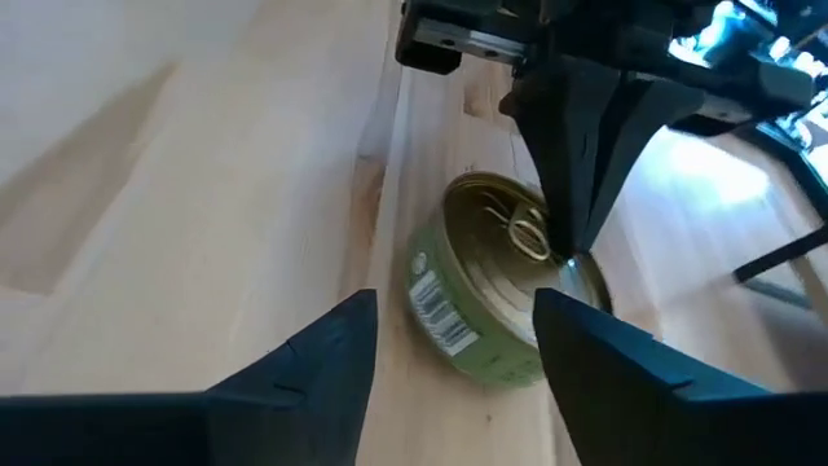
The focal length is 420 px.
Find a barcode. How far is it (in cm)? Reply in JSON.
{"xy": [441, 319], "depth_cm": 15.3}
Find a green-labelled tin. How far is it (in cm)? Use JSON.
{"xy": [481, 264], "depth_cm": 15.2}
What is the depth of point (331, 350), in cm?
7.1
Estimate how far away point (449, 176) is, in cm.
22.8
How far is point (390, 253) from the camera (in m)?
0.18
